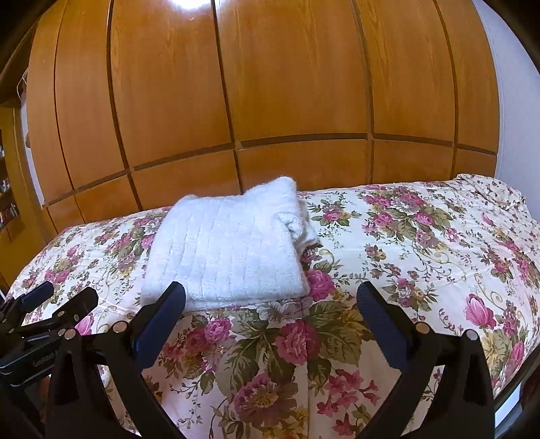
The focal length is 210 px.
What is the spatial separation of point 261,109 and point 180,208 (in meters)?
0.35

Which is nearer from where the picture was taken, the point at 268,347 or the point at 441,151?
the point at 268,347

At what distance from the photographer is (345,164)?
563mm

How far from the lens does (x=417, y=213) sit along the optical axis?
381 mm

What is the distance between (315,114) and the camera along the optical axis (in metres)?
0.49

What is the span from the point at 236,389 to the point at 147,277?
17.9cm

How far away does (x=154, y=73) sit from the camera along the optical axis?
1.362 feet

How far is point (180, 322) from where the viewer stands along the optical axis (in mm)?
229

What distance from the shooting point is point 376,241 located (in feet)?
1.07

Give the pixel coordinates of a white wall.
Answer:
(513, 101)

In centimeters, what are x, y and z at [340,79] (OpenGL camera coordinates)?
(18.9, 39.5, -43.4)

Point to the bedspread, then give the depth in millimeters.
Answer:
[422,257], 271 millimeters

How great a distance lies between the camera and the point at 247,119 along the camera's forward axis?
506 millimetres

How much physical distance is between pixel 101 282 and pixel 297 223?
0.41 metres

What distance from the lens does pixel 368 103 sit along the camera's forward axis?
1.515ft

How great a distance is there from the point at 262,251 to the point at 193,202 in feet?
0.54

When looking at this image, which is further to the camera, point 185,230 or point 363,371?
point 185,230

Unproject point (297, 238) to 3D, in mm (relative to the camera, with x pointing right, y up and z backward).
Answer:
(37, -17, -278)

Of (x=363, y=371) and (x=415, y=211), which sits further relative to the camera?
(x=415, y=211)
